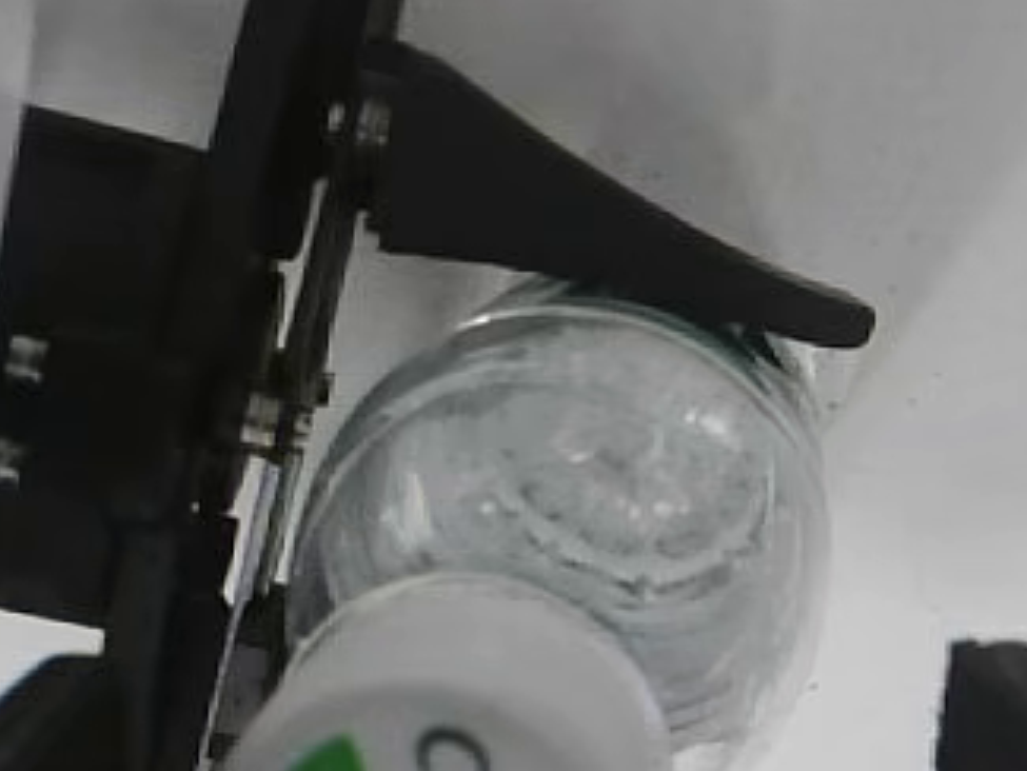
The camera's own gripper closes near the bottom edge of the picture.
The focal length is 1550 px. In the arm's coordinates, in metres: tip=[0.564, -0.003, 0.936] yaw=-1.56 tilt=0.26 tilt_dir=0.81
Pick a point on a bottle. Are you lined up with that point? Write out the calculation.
Bottle: at (554, 601)
Going straight down, the gripper lands at: (536, 767)
Gap right in the image ≈ 0.000 m
Gap up in the image ≈ 0.013 m
Image right, in the arm's axes = (cos(yaw), sin(yaw)) = (cos(-1.56), sin(-1.56)) = (0.011, -1.000)
Image up, in the arm's axes = (-sin(yaw), cos(yaw)) = (1.000, 0.011)
Move = gap right × image right + gap up × image up = 0.000 × (0.011, -1.000) + 0.013 × (1.000, 0.011) = (0.013, 0.000) m
New position = tip + move = (0.564, -0.003) + (0.013, 0.000) = (0.577, -0.003) m
Distance to move = √(0.013² + 0.000²) = 0.013 m
Lined up (within 0.02 m)? 0.013 < 0.02, so yes
